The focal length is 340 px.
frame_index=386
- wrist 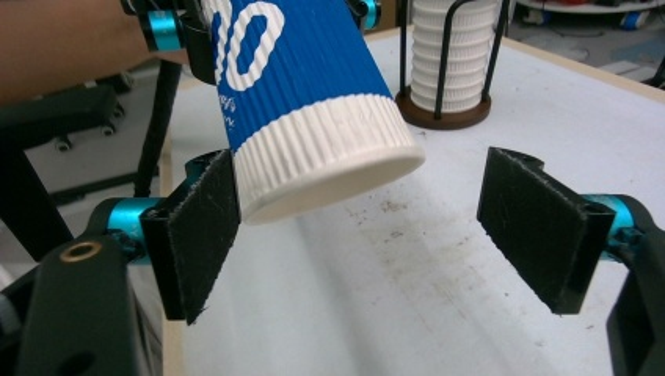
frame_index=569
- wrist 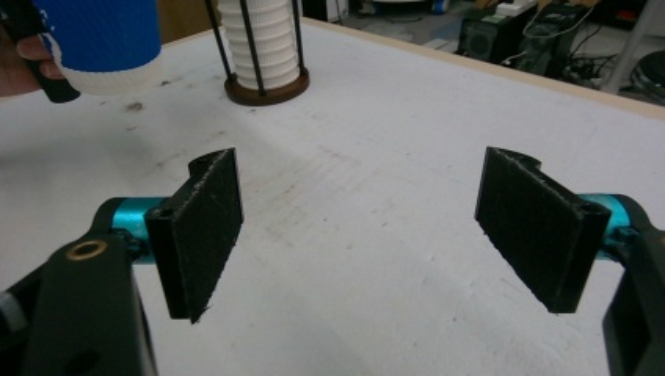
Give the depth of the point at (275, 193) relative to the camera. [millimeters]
approximately 282 millimetres
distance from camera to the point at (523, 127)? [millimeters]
approximately 325 millimetres
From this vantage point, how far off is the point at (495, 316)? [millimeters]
approximately 192 millimetres
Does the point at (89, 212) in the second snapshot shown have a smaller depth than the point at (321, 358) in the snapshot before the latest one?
nope
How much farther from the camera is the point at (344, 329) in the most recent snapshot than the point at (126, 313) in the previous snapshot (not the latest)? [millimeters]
140 millimetres
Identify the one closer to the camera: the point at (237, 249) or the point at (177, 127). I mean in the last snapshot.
the point at (237, 249)
